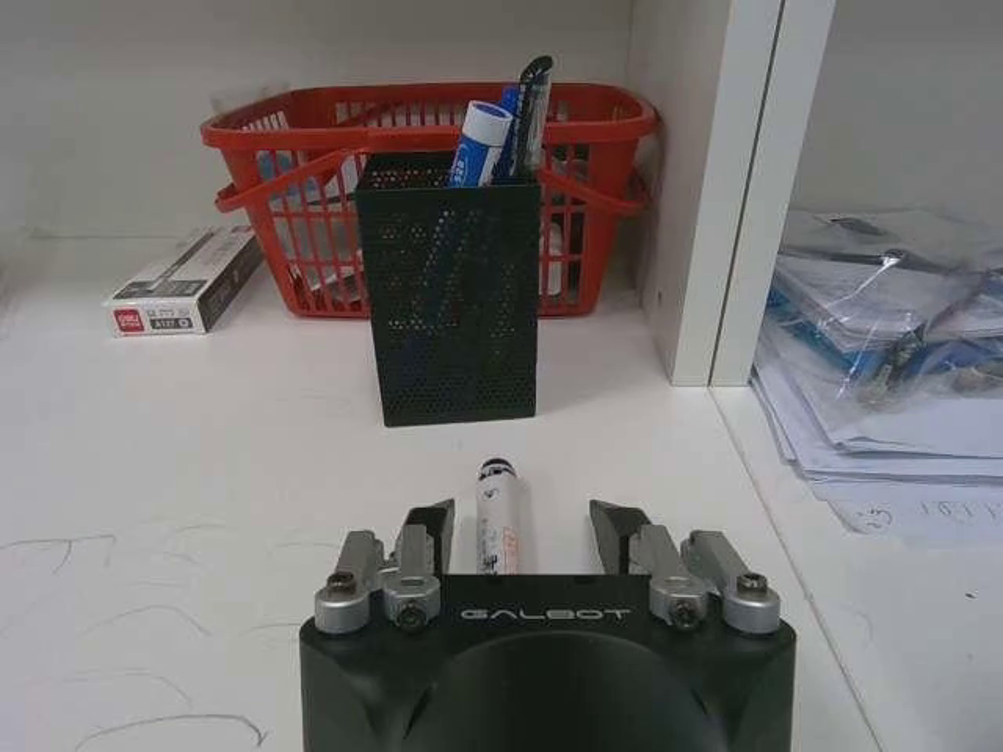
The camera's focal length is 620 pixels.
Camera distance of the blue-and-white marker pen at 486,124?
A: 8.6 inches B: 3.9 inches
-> A: 8.6 inches
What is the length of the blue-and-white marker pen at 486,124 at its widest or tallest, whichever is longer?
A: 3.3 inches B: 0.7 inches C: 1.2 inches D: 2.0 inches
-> C: 1.2 inches
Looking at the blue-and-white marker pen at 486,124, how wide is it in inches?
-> 0.6 inches
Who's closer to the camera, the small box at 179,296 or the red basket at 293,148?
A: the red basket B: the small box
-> A: the red basket
